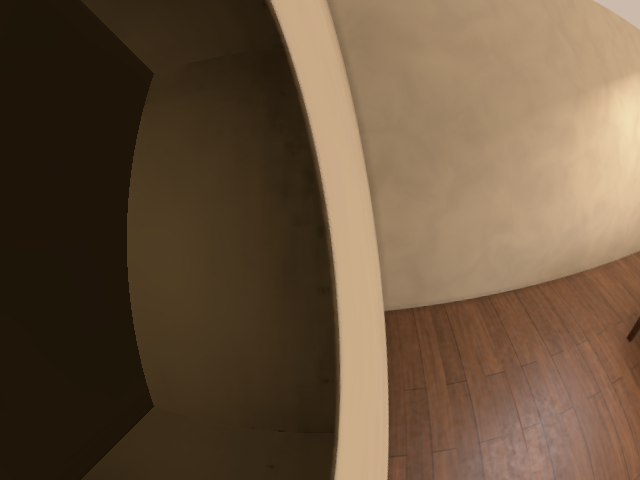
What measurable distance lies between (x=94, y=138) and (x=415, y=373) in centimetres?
175.1

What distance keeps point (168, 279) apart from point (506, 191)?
1863 millimetres

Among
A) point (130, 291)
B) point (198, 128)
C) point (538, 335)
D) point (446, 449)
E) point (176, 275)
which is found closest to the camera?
point (130, 291)

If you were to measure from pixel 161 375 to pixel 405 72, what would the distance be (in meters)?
1.554

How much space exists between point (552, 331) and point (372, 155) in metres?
1.893

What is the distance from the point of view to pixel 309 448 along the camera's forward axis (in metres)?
0.196

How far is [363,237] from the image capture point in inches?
2.65

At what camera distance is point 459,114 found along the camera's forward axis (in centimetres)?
117.4

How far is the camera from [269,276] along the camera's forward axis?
18.6cm

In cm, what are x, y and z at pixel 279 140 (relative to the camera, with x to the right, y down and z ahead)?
(-4.3, -10.5, 24.3)

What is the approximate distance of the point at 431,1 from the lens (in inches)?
33.30

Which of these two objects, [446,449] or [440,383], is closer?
[446,449]

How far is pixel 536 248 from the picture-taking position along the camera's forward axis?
1469 mm

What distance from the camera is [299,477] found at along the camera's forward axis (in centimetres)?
15.7

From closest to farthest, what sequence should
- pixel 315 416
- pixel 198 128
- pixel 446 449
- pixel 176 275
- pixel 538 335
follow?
pixel 176 275 → pixel 198 128 → pixel 315 416 → pixel 446 449 → pixel 538 335

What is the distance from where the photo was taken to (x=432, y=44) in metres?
0.997

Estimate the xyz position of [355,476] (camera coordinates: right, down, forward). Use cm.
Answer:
(0.4, 2.7, 1.8)

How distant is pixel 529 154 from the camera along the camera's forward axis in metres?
1.170

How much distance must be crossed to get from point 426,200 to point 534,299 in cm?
138.2

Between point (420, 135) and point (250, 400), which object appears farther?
point (420, 135)

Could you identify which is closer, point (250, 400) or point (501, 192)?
point (250, 400)

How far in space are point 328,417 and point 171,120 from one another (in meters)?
0.367

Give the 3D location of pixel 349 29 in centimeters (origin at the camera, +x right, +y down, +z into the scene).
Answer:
(16.8, -120.2, 103.6)
